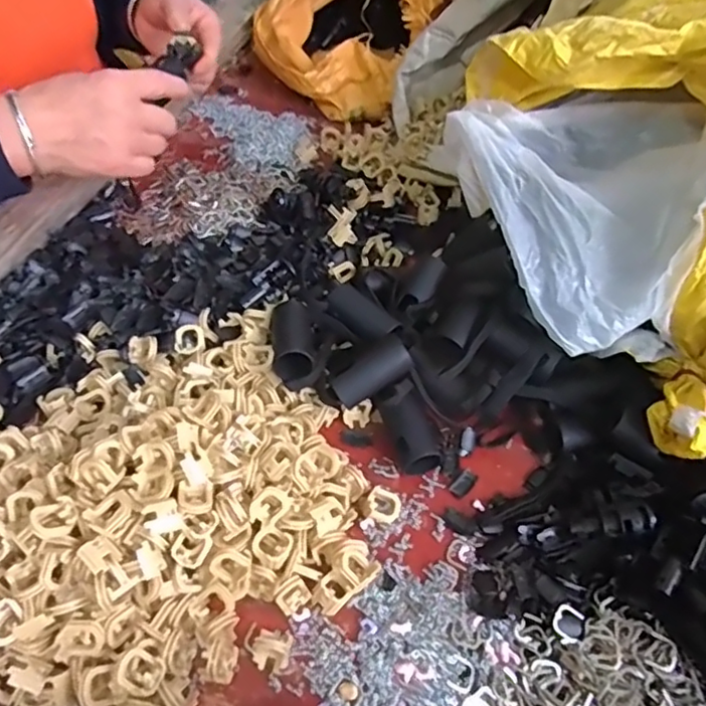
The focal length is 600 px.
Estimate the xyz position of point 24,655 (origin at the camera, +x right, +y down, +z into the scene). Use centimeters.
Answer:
(-18.9, 17.4, 34.4)

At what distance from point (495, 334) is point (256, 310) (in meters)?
0.189

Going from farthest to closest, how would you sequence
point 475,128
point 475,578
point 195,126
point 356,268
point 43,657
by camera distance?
point 195,126 → point 356,268 → point 475,128 → point 475,578 → point 43,657

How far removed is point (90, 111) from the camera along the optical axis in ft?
1.516

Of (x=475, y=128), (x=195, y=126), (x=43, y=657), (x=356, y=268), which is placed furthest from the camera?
(x=195, y=126)

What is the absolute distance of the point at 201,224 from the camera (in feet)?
1.839

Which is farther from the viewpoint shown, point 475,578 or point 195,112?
point 195,112

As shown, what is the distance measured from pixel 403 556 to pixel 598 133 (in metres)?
0.348

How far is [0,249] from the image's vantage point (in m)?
0.517

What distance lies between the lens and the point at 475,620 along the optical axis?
15.08 inches

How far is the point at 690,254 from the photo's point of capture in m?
0.362

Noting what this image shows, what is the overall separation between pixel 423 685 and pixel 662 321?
271mm

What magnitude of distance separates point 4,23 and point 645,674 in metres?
0.708

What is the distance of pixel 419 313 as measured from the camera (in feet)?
1.585

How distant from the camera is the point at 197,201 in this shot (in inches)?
23.53

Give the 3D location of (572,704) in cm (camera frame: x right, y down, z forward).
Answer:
(13.0, 20.8, 35.4)

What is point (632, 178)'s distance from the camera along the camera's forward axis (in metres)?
0.430

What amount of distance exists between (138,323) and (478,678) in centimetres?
34.6

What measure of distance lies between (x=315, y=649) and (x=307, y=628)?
0.045 ft

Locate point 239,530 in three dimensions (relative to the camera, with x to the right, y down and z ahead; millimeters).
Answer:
(-73, 115, 386)

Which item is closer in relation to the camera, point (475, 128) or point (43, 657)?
point (43, 657)

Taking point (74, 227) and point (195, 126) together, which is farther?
point (195, 126)

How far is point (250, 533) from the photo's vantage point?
38.7cm
